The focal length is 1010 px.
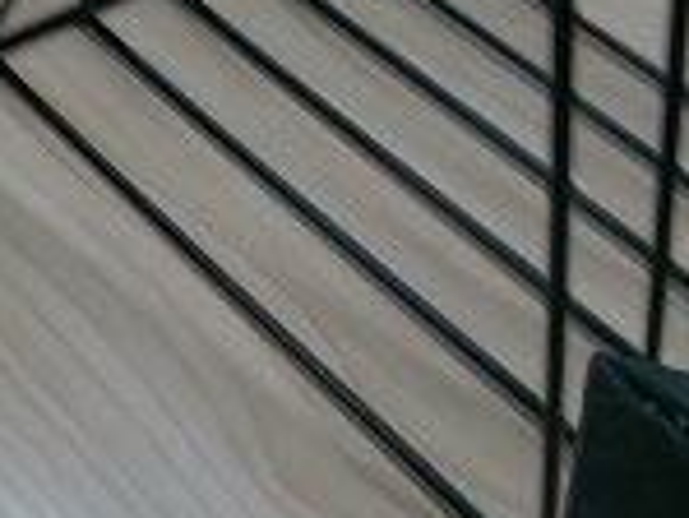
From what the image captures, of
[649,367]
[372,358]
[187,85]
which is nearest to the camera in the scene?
[649,367]

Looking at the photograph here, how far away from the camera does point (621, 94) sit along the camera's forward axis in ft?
1.037

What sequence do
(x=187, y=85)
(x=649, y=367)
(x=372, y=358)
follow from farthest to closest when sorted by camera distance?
1. (x=187, y=85)
2. (x=372, y=358)
3. (x=649, y=367)

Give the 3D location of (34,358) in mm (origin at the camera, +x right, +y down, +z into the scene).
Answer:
(-67, 21, 210)

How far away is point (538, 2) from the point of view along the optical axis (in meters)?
0.336

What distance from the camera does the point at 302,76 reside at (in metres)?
0.290

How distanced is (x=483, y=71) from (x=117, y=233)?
125 mm

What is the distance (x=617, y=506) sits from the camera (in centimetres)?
9.2

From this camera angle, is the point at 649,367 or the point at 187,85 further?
the point at 187,85

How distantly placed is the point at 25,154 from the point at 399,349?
0.104 m

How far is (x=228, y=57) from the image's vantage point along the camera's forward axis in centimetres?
28.8

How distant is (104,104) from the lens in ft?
0.870

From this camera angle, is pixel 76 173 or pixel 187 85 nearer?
pixel 76 173

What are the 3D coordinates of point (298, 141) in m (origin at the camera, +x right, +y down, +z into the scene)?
(-0.013, -0.031, 0.274)

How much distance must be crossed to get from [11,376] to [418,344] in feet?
0.306

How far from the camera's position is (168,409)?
0.211 meters

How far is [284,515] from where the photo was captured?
20.3 cm

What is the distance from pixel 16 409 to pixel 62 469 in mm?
17

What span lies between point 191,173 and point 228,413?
2.79 inches

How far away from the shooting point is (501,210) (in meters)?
0.274

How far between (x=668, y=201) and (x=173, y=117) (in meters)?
0.120

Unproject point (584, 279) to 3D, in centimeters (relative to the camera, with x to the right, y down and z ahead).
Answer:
(5.7, 0.6, 26.6)
